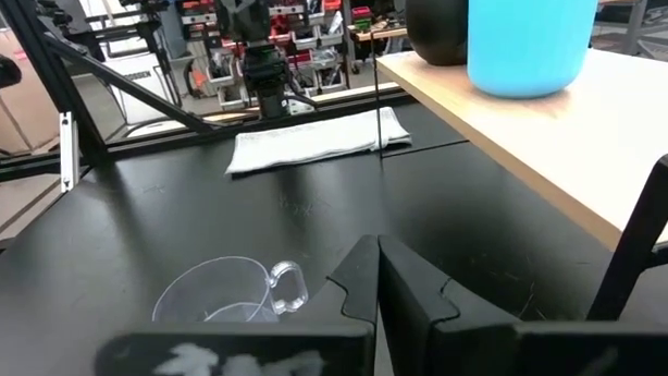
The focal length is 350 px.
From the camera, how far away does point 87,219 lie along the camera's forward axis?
0.512 meters

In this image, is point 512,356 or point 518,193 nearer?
point 512,356

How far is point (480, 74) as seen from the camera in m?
0.271

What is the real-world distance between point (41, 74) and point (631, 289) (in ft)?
2.715

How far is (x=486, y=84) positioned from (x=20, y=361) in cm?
46.0

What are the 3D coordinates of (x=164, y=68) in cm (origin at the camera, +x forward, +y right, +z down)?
(330.1, -158.5, -112.2)

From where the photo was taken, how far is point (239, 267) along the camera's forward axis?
0.260 metres

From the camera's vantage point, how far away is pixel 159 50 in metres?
3.230

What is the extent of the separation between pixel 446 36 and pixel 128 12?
11.514 ft

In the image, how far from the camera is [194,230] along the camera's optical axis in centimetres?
44.7

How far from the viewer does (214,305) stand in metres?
0.267

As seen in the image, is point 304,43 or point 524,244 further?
point 304,43

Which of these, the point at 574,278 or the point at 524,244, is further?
the point at 524,244

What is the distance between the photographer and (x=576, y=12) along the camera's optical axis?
0.224m

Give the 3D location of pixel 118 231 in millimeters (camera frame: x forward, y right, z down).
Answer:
(471, -289, 58)

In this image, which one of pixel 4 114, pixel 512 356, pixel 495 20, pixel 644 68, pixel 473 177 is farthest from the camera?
pixel 4 114

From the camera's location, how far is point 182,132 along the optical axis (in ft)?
2.402

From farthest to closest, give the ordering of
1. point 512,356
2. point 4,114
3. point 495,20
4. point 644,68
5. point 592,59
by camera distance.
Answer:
point 4,114 → point 592,59 → point 644,68 → point 495,20 → point 512,356

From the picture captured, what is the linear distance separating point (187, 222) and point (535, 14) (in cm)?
43.6

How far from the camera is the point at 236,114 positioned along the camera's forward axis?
0.765 m

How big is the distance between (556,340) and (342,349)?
0.021m

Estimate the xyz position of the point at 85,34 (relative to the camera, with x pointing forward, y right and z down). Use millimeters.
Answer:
(2989, -2110, -1302)

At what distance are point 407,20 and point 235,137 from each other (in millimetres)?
447
